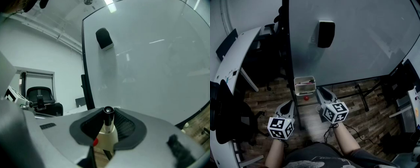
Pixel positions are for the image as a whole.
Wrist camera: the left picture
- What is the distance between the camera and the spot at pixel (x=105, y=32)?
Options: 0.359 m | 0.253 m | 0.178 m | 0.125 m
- 0.178 m
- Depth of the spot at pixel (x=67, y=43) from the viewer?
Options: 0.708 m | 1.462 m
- 1.462 m
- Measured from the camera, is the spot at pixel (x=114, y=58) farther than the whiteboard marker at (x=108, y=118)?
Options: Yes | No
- Yes
